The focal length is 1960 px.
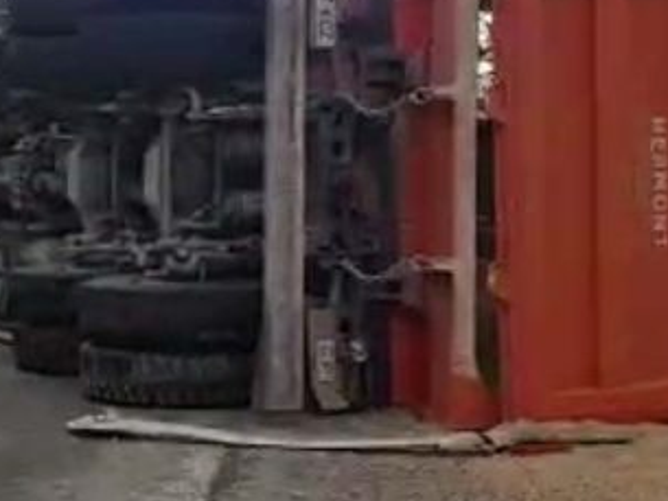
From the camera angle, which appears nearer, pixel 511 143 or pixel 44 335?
pixel 511 143

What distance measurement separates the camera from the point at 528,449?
7758 mm

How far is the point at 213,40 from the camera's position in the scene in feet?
29.9

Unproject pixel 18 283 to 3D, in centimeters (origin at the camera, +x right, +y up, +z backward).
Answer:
(-169, -18, -1048)

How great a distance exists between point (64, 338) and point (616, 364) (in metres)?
3.19

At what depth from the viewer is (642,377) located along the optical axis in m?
8.23

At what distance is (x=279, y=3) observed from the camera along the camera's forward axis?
27.9 ft

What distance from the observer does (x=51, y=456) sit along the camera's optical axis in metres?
7.51

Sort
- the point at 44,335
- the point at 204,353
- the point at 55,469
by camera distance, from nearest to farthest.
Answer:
1. the point at 55,469
2. the point at 204,353
3. the point at 44,335

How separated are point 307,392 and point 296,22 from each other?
63.4 inches

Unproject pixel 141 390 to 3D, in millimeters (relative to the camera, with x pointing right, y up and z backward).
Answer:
(-850, -619, -8639)

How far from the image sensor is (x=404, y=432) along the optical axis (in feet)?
26.7

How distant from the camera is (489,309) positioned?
26.8 feet

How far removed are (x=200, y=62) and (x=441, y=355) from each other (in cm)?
190

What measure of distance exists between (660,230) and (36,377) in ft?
11.7

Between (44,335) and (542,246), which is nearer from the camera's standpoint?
(542,246)

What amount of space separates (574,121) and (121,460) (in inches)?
92.6

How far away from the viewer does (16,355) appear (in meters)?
10.6

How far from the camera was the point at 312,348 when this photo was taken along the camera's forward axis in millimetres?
8551

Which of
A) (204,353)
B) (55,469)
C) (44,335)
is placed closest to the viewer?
(55,469)

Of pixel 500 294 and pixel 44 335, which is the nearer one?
pixel 500 294

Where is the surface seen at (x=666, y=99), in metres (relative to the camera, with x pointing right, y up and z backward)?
(1.38, 0.63, -8.33)

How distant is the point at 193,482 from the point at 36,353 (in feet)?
11.4
